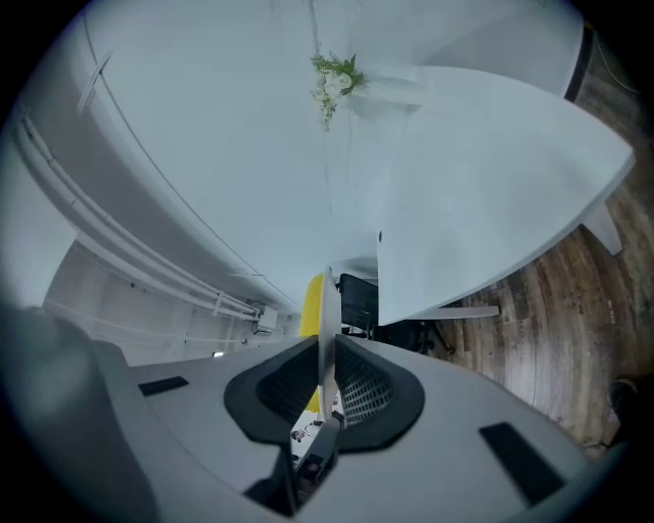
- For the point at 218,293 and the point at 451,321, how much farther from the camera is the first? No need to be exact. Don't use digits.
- ninety-one centimetres
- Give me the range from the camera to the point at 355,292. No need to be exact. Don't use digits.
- one hundred fifty-seven centimetres
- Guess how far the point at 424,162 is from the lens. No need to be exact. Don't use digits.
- thirty-six centimetres
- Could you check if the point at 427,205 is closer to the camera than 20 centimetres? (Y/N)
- N
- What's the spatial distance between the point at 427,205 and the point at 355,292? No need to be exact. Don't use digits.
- one hundred thirty centimetres
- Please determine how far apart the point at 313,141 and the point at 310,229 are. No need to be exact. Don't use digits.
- sixty-three centimetres
